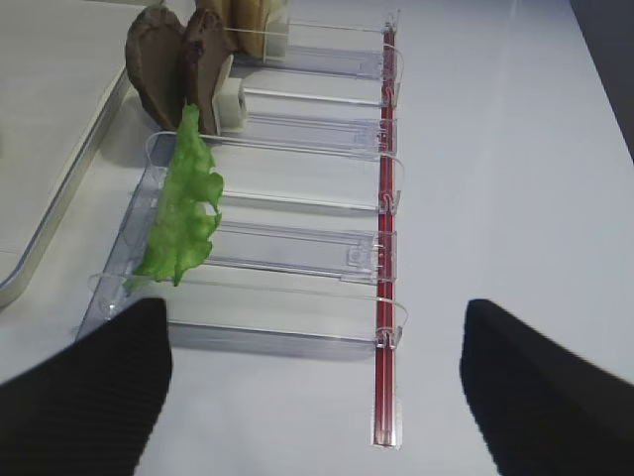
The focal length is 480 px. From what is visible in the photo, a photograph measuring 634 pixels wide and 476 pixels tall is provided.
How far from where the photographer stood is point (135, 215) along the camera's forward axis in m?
0.35

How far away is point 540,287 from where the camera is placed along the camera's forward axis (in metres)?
0.33

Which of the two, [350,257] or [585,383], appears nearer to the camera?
[585,383]

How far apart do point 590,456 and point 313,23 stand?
489 millimetres

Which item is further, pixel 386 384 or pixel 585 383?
pixel 386 384

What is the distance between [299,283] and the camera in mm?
322

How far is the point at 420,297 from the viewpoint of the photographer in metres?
0.32

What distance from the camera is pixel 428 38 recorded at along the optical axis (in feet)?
1.61

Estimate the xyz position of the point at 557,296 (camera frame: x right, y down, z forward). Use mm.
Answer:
(159, 49, 326)

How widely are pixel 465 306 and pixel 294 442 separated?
0.451 feet

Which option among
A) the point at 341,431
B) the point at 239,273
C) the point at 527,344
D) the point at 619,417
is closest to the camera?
the point at 619,417

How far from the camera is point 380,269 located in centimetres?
33.1

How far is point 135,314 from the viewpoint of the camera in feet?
0.35

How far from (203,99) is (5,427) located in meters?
0.30

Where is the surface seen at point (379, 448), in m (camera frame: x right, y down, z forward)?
(0.033, 0.123, 0.265)

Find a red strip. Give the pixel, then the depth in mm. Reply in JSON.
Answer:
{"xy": [385, 249], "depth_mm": 340}

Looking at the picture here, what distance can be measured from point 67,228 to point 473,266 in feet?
0.93

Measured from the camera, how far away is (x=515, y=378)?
9.4 centimetres
